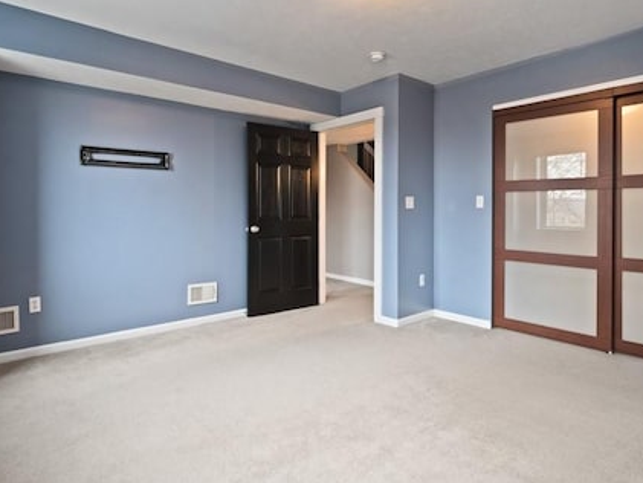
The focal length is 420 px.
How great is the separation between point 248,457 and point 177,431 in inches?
18.5

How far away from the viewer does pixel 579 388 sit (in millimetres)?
2806

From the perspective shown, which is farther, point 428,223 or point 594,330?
point 428,223

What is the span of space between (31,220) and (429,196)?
3705 millimetres

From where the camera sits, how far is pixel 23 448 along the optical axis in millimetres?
2124

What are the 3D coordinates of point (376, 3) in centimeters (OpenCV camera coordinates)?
(36, -157, 268)

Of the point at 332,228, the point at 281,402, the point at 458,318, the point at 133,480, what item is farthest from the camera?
the point at 332,228

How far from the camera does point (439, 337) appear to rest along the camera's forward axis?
393cm

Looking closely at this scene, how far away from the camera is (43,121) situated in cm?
336

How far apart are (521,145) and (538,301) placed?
146 centimetres

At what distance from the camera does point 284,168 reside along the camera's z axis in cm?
479

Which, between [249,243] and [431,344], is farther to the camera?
[249,243]

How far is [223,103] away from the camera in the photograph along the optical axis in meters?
4.04

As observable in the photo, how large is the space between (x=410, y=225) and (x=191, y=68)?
2560 mm

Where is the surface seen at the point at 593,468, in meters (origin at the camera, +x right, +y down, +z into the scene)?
(1.22, 1.01, 1.96)

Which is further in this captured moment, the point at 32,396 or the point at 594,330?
the point at 594,330

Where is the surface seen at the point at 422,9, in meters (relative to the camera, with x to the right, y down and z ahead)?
(0.69, -1.58, 2.76)

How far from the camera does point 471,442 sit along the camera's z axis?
7.09 ft

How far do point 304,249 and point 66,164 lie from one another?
257 centimetres

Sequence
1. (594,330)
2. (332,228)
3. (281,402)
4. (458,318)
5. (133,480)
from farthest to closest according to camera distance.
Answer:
1. (332,228)
2. (458,318)
3. (594,330)
4. (281,402)
5. (133,480)

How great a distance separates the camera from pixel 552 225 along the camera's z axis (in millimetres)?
3788

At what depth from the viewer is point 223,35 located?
10.4 feet

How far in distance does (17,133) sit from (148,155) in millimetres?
998
